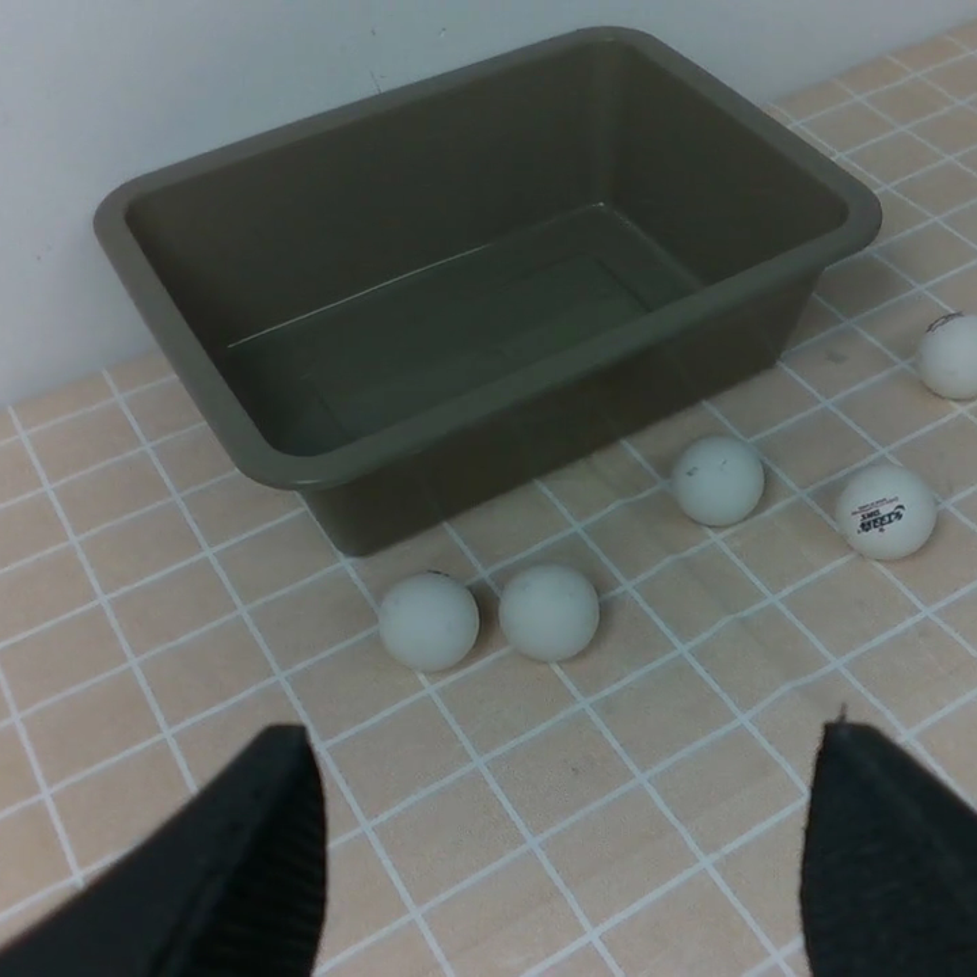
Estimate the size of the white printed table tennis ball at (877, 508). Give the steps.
Real size ≈ 3.8 cm
Edge pixels: (843, 491), (929, 534)
Apparent size = √((929 − 843)² + (534 − 491)²) = 96 px
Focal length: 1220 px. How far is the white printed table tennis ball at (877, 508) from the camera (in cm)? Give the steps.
Distance = focal length × real size / apparent size = 1220 × 3.8 / 96 = 48.3 cm
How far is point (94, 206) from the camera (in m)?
0.578
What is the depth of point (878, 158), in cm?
72.7
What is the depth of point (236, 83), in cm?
57.9
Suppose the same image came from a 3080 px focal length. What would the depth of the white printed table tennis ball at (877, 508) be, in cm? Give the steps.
Distance = focal length × real size / apparent size = 3080 × 3.8 / 96 = 121.9 cm
